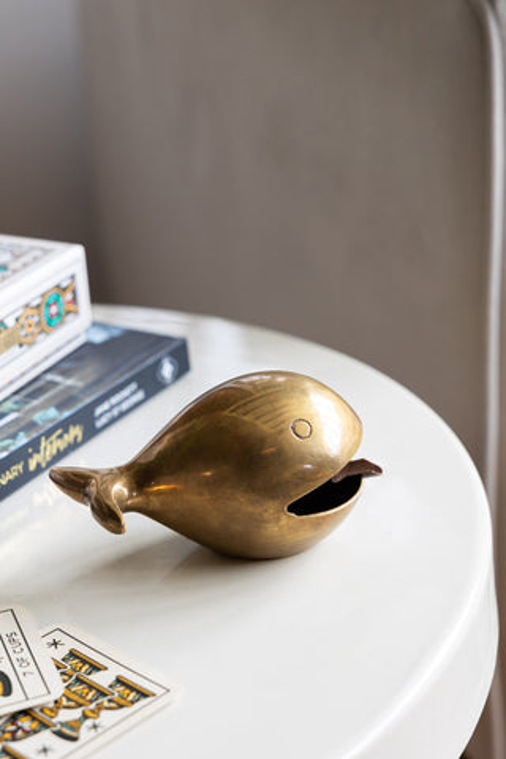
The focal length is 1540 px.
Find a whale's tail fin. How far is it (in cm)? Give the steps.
Pixel: (90, 494)
Edge pixels: (54, 467), (124, 525)
Span in pixels = √((124 − 54)² + (525 − 467)²) = 91 px
True span ≈ 5.1 cm
Depth = focal length × true span ÷ span in pixels = 1540 × 5.1 ÷ 91 = 86.3 cm
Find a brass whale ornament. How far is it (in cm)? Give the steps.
Pixel: (239, 470)
Edge pixels: (65, 492), (356, 448)
Span in pixels = √((356 − 65)² + (492 − 448)²) = 294 px
True span ≈ 16.2 cm
Depth = focal length × true span ÷ span in pixels = 1540 × 16.2 ÷ 294 = 84.9 cm
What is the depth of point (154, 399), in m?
1.086
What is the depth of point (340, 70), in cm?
133.0
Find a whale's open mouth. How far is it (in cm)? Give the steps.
Pixel: (336, 489)
Edge pixels: (288, 513), (377, 465)
Span in pixels = √((377 − 288)² + (513 − 465)²) = 101 px
True span ≈ 5.9 cm
Depth = focal length × true span ÷ span in pixels = 1540 × 5.9 ÷ 101 = 90.0 cm
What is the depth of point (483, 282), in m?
1.253
